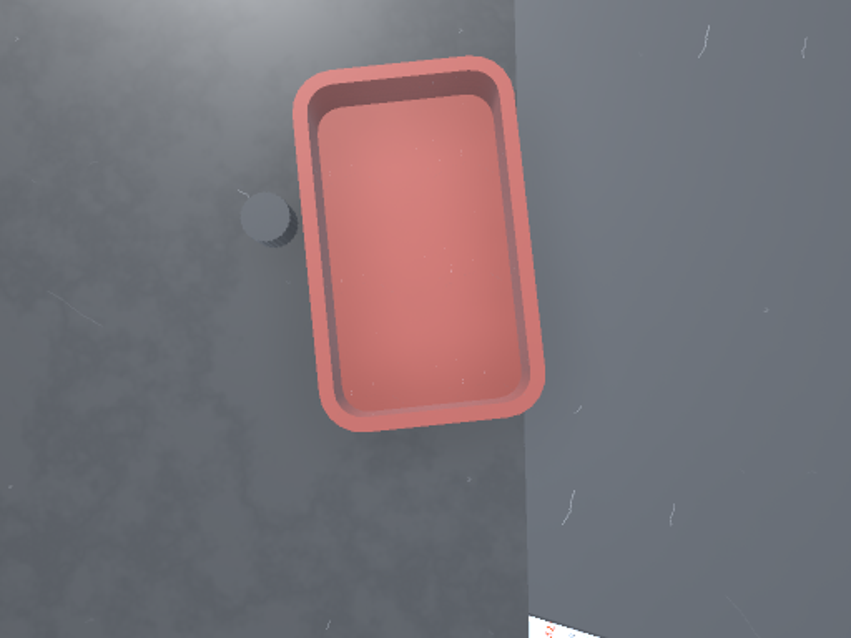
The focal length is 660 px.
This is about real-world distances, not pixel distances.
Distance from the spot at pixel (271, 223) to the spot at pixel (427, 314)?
approximately 0.094 m
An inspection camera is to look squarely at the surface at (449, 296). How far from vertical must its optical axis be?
approximately 0°
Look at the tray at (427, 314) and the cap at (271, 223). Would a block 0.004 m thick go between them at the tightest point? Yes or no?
yes
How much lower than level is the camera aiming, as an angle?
approximately 87°
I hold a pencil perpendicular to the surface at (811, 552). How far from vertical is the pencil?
approximately 0°
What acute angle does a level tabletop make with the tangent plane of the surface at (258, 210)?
approximately 0°
